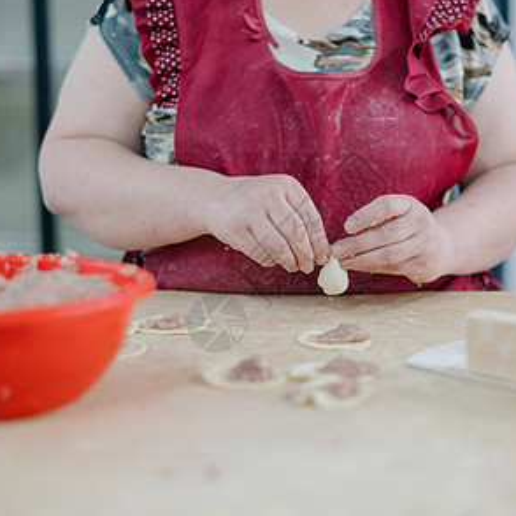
the flat dough circle @ x=239, y=385 depth: 41.8 inches
real length of the flat dough circle @ x=239, y=385: 2.8 inches
